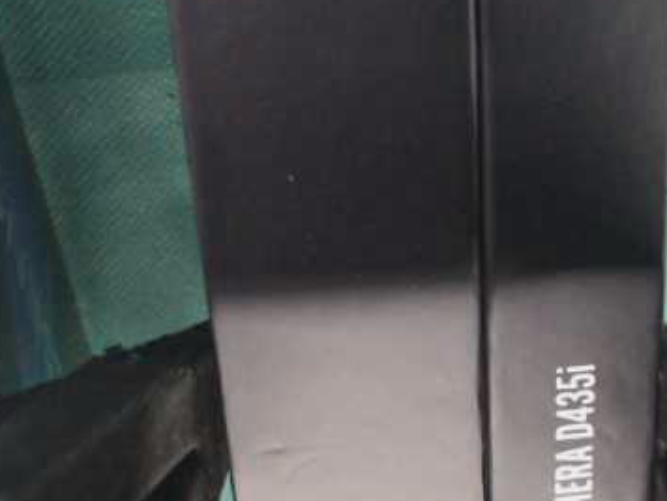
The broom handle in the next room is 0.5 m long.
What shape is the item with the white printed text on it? It is rectangular with straight edges.
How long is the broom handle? The broom handle is 0.5 m long.
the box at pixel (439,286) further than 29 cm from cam No.
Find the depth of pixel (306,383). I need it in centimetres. About 13.7 cm.
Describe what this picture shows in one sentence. A dark box with white lettering on one side stands against a green textured surface, with a black part at the lower left.
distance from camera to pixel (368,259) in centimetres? About 13.1 cm.
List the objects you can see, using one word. Box
